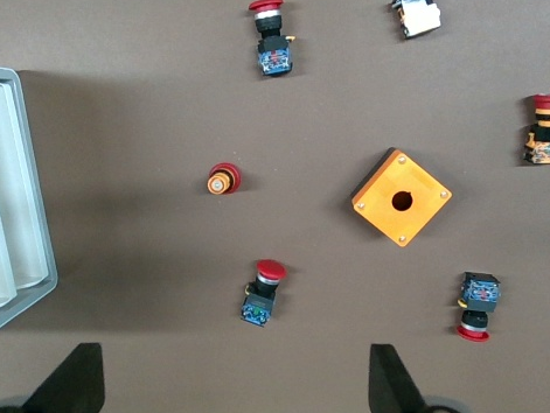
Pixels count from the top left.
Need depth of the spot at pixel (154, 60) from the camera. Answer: 528 millimeters
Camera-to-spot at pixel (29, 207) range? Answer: 562 millimeters
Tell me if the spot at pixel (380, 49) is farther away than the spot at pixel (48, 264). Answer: no
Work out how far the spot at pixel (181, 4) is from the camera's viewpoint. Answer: 510 millimeters
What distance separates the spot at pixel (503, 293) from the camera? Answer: 555 millimeters
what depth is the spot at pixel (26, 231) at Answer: 565 millimeters
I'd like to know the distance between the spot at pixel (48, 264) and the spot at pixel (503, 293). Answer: 581 millimeters
